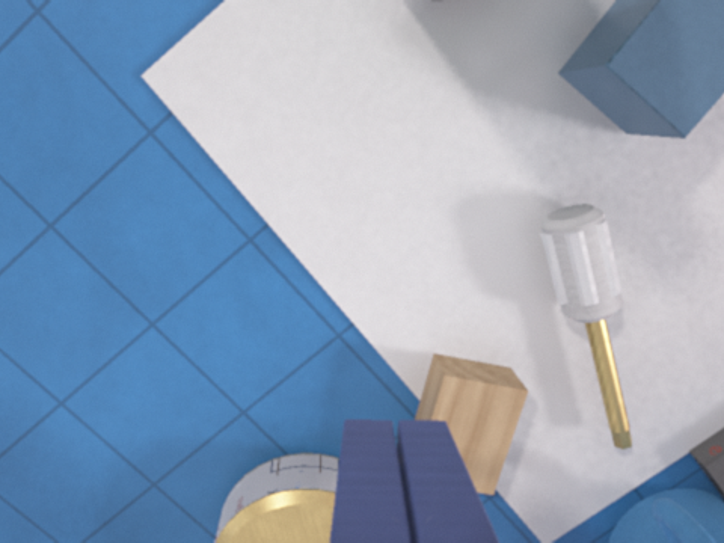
Input: If I'm looking through this camera, how far away is the point at <516, 245>?
[a] 24.9 cm [b] 36.7 cm
Output: [a]
Input: Is the separation between the screwdriver at pixel <589, 294> and the camera under 17 cm?
[a] Yes [b] No
Output: [b]
Input: Estimate how far from the lens the cube at pixel <662, 62> is.
[a] 35.4 cm [b] 5.7 cm [c] 10.5 cm [d] 19.3 cm
Output: [d]
Input: checking depth order, the point at <33, 290> or the point at <524, 451> nearer the camera?
[a] the point at <33, 290> [b] the point at <524, 451>
Output: [a]
Input: Work out how far the block at pixel <475, 412> is from the camera's viewpoint.
[a] 2.4 cm [b] 11.3 cm [c] 5.2 cm [d] 24.5 cm
Output: [d]
